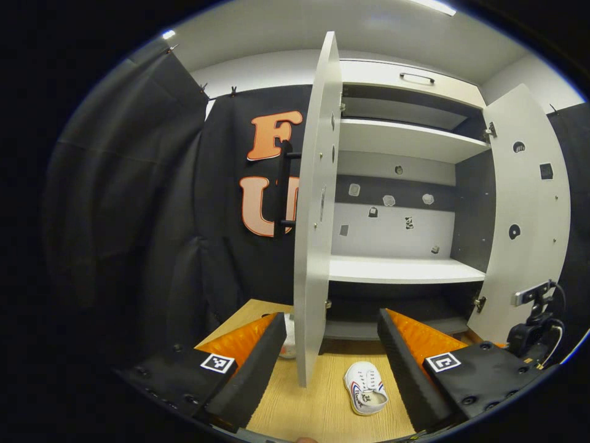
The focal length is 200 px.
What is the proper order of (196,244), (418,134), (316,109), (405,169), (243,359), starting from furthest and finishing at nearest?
(196,244) → (405,169) → (418,134) → (316,109) → (243,359)

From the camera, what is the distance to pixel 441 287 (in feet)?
2.00

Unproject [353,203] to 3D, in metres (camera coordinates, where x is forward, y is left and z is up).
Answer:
(0.741, -0.228, 0.079)

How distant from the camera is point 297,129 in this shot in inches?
35.53

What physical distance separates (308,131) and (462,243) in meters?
0.72

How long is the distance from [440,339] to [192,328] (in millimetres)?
1165

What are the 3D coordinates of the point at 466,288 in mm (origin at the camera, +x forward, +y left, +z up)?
(439, -564, -264)

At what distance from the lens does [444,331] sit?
366mm

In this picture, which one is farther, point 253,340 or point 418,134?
point 418,134

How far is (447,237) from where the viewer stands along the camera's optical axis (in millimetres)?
638

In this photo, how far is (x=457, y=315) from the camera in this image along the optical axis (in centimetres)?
42.5

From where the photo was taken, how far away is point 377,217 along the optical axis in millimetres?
719

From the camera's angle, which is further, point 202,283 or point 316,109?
point 202,283

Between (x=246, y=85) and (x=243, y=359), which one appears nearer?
(x=243, y=359)

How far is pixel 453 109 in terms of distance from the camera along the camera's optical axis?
399mm

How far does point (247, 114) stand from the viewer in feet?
3.16

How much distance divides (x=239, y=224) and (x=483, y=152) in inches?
44.50

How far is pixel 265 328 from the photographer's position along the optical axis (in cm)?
12.7

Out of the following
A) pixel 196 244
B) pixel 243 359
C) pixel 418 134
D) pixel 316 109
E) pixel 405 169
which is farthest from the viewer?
pixel 196 244

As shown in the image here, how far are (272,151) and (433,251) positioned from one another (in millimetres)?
917

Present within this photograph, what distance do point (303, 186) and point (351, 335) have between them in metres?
0.48

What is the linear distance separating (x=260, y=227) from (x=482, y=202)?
0.95 m

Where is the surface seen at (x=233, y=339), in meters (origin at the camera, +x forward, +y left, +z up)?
(0.104, 0.045, -0.087)
